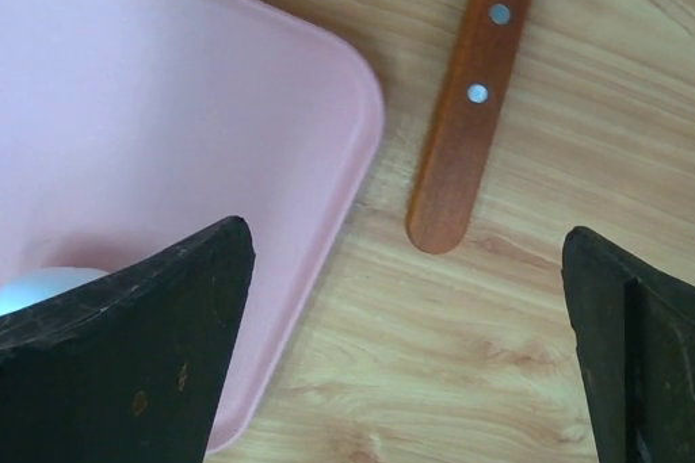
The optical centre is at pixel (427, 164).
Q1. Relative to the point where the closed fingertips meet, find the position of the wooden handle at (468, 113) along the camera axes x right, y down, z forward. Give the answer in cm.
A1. (2.1, -3.8, 7.4)

